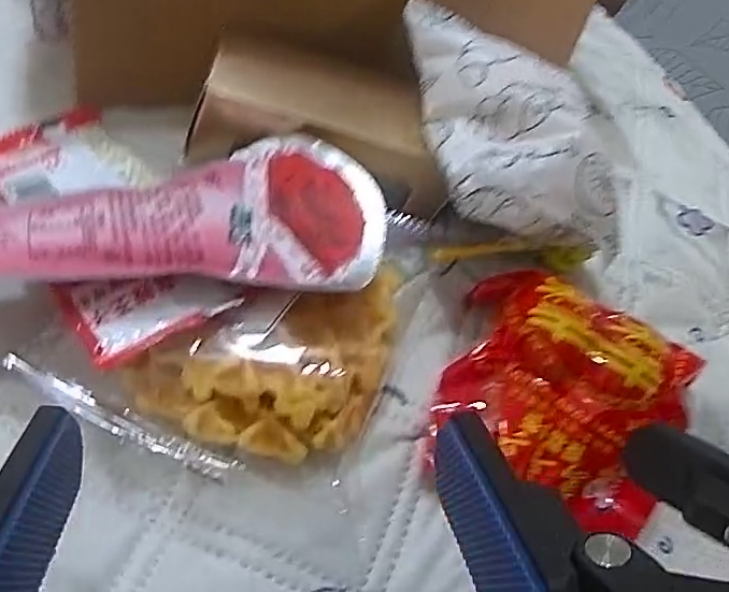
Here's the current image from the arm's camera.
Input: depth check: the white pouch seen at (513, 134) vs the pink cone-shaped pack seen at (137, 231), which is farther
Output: the white pouch
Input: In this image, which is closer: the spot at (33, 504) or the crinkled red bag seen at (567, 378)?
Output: the spot at (33, 504)
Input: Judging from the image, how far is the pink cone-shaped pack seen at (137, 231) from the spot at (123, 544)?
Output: 87 millimeters
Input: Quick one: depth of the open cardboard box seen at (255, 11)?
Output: 229 millimeters
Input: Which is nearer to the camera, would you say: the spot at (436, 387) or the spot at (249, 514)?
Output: the spot at (249, 514)
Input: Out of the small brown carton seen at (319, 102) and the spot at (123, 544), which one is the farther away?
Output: the small brown carton seen at (319, 102)
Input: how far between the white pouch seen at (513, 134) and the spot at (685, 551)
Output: 163 millimeters
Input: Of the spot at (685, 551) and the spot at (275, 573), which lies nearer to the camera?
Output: the spot at (275, 573)
